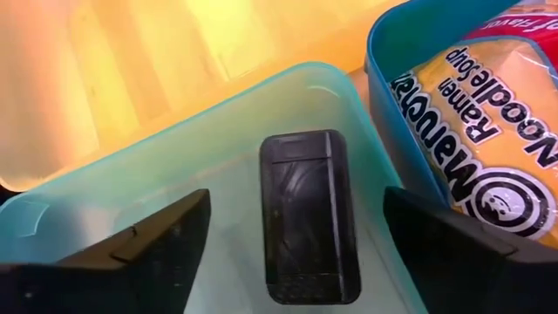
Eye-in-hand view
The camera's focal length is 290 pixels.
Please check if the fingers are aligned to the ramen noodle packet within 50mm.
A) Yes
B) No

B) No

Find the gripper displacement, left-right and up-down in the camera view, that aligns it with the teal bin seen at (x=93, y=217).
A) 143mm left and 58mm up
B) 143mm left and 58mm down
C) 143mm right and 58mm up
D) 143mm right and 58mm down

B) 143mm left and 58mm down

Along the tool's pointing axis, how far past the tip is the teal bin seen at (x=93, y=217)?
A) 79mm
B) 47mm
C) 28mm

A) 79mm

